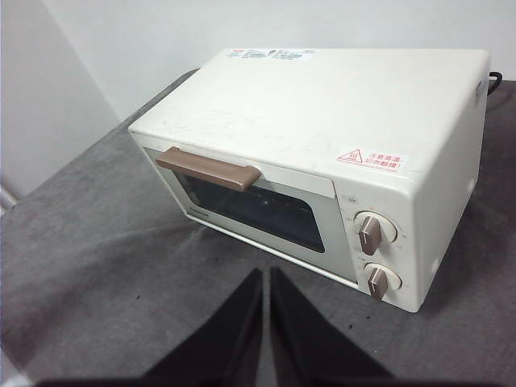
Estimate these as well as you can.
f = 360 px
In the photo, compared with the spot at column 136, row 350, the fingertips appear higher.
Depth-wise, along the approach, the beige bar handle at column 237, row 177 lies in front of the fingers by 22.2 cm.
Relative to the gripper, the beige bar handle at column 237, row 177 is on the left.
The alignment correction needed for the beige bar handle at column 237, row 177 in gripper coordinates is 2.6 cm left and 4.0 cm down.
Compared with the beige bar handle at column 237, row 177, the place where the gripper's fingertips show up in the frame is lower.
